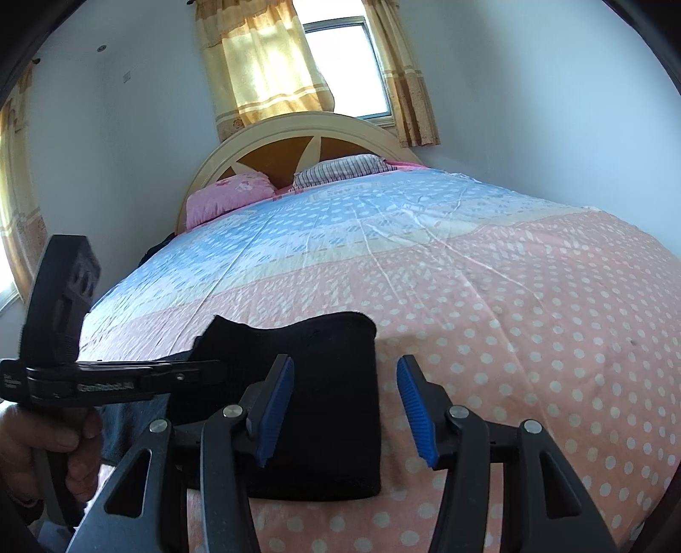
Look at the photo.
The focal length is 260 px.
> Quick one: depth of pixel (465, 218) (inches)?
18.2 inches
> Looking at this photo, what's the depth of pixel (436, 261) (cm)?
33.5 centimeters
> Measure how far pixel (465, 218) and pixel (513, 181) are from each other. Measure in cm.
153.2 centimeters
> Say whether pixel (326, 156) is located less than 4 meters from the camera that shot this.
yes
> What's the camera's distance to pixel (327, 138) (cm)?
157.7 centimeters
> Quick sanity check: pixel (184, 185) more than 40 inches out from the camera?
yes
